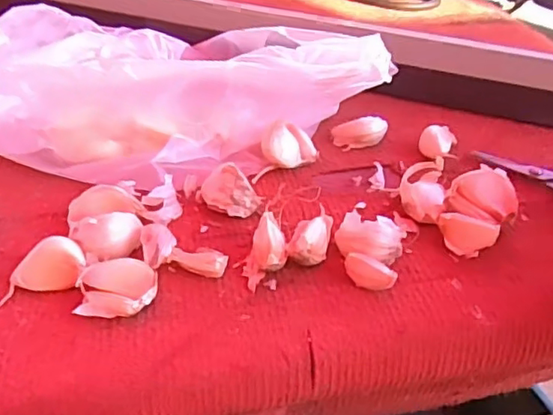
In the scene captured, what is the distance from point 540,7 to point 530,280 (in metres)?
2.590

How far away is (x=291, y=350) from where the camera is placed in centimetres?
23.8

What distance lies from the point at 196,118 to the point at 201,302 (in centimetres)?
11.9

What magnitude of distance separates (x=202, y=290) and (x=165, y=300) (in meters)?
0.017

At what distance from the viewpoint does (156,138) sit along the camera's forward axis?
333 millimetres

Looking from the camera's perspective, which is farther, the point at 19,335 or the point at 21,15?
the point at 21,15

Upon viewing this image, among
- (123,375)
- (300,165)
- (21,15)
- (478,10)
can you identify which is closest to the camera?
(123,375)

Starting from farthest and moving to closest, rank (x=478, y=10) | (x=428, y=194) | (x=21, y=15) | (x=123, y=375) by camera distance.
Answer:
(x=478, y=10) → (x=21, y=15) → (x=428, y=194) → (x=123, y=375)

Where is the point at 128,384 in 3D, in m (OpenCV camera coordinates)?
(-0.057, 0.069, 0.225)

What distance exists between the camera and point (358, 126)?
14.25 inches

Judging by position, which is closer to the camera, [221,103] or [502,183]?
[502,183]

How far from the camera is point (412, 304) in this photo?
25.8cm

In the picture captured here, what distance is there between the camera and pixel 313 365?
23.9cm

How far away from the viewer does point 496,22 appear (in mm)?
563

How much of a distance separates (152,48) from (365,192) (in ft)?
0.588

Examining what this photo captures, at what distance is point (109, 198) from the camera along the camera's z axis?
28.8 centimetres

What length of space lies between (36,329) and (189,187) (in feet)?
0.364

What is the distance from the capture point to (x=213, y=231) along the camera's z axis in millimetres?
297

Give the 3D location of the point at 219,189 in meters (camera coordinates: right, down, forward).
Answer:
(-0.029, -0.009, 0.298)

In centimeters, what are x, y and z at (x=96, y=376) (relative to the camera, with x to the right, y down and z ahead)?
(-7.0, 6.6, 22.7)

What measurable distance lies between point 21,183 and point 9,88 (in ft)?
0.209

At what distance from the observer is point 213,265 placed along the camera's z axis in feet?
0.857

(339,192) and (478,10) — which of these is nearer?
(339,192)
